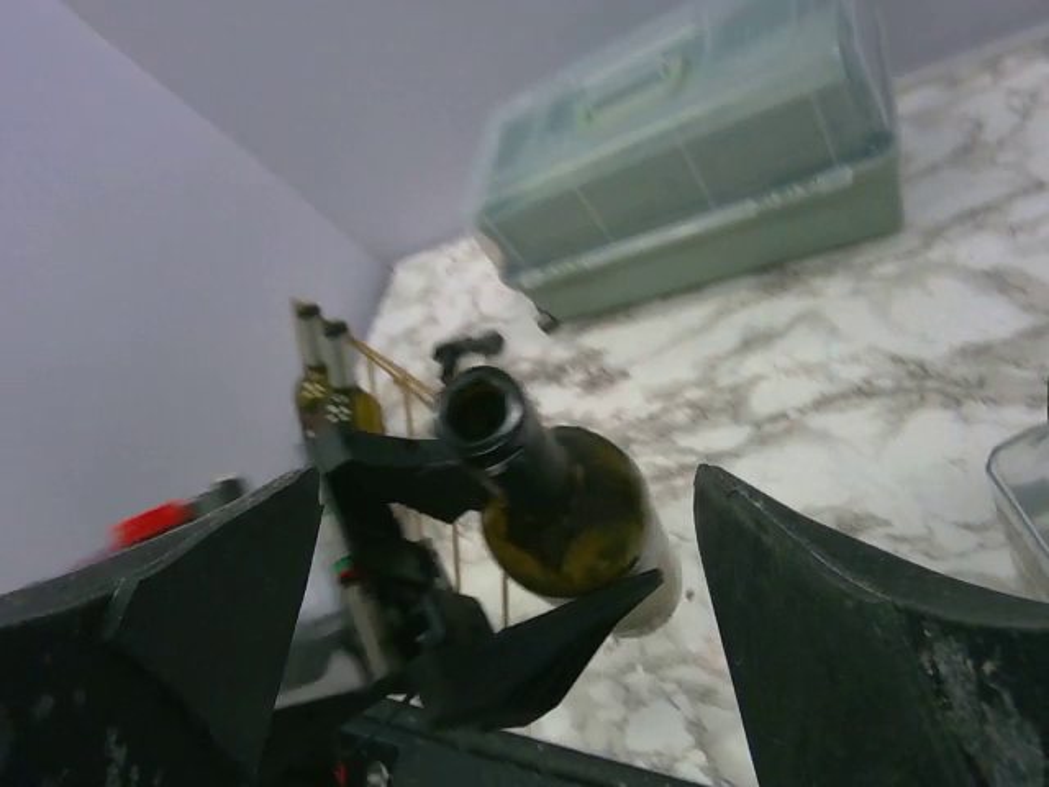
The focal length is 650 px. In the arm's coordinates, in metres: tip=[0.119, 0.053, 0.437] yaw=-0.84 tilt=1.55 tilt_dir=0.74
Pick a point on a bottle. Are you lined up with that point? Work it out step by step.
Bottle: at (569, 525)
Going straight down, the gripper lands at: (895, 754)
Error right in the picture ≈ -0.035 m
Error up in the picture ≈ 0.037 m
Picture right, in the arm's axes = (cos(yaw), sin(yaw)) = (cos(-0.84), sin(-0.84)) = (0.667, -0.745)
Picture up, in the arm's axes = (-sin(yaw), cos(yaw)) = (0.745, 0.667)
Move = error right × picture right + error up × picture up = -0.035 × (0.667, -0.745) + 0.037 × (0.745, 0.667) = (0.004, 0.051) m
Goal = tip + move = (0.119, 0.053) + (0.004, 0.051) = (0.123, 0.104) m
Distance to move = √(0.004² + 0.051²) = 0.051 m
Lined up (within 0.02 m)? 0.051 ≥ 0.02, so no
